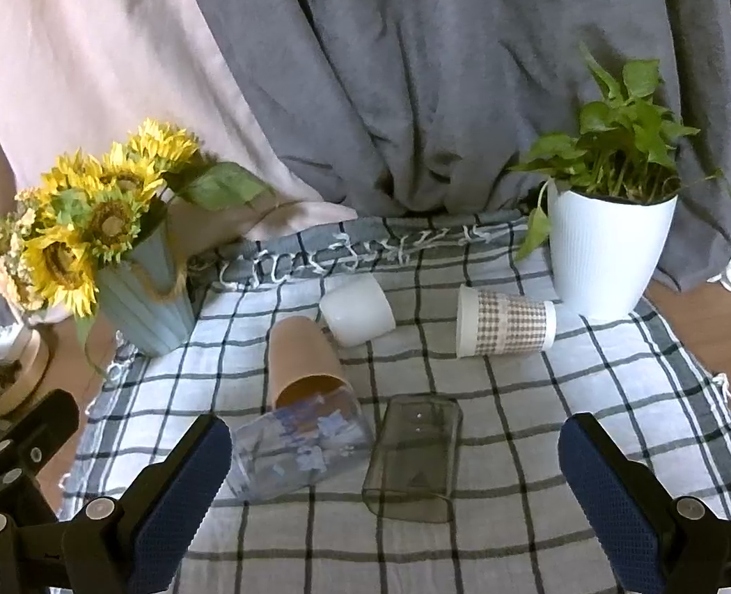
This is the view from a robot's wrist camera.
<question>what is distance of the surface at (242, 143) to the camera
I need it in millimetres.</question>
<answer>I'd say 533 mm.</answer>
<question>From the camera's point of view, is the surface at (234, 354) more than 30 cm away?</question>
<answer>Yes</answer>
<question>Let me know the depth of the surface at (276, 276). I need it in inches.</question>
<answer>That's 23.7 in.</answer>
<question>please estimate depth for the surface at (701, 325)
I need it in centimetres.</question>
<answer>About 39.0 cm.</answer>
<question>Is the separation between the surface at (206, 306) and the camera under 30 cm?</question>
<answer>No</answer>
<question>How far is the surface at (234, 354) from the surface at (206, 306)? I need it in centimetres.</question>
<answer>Roughly 12.2 cm in a straight line.</answer>
